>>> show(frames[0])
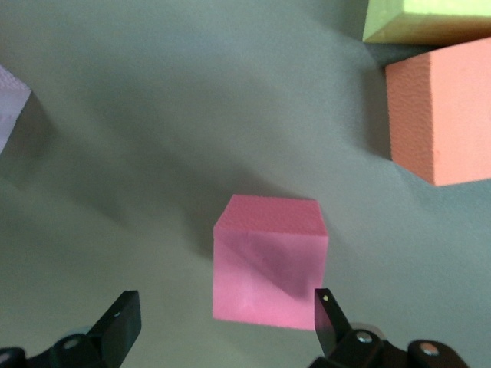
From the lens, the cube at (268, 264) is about 0.155 m away.
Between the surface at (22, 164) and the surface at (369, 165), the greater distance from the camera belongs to the surface at (22, 164).
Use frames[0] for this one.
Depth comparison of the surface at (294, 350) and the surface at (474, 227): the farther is the surface at (294, 350).
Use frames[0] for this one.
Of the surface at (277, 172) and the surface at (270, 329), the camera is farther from the surface at (270, 329).
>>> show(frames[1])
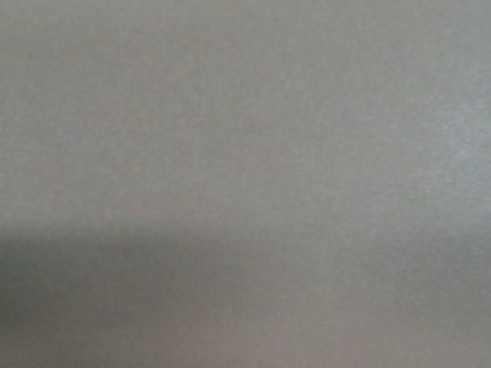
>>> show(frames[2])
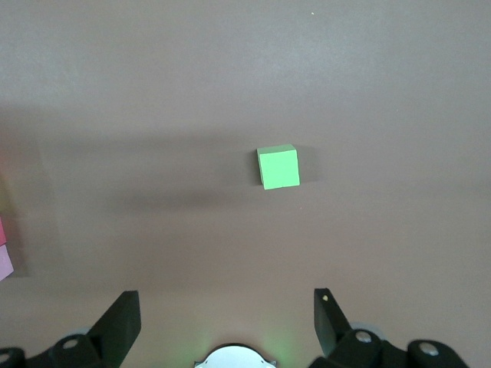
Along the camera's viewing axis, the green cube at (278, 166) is 0.478 m out.
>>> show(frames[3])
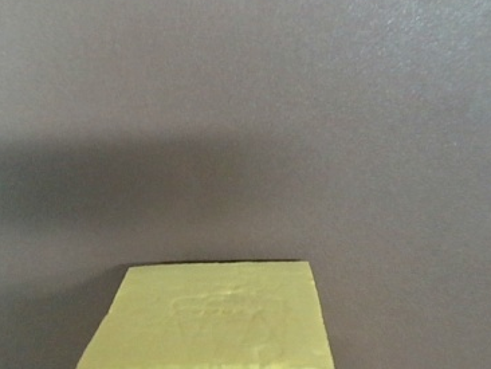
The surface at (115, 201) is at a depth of 0.180 m.
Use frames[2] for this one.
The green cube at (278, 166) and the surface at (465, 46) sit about 0.359 m from each other.
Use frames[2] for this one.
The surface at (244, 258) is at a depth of 0.593 m.
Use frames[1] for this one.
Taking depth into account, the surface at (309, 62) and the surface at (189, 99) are 0.037 m apart.
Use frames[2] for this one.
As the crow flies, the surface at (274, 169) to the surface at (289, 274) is 0.245 m.
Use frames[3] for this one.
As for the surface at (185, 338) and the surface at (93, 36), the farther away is the surface at (93, 36).
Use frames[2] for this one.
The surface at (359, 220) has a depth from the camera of 0.568 m.
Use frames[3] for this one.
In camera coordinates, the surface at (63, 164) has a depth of 0.178 m.
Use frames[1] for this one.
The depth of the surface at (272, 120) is 0.203 m.
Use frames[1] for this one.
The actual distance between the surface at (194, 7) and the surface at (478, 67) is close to 0.086 m.
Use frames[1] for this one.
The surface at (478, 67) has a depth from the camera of 0.199 m.
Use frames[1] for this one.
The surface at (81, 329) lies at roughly 0.205 m from the camera.
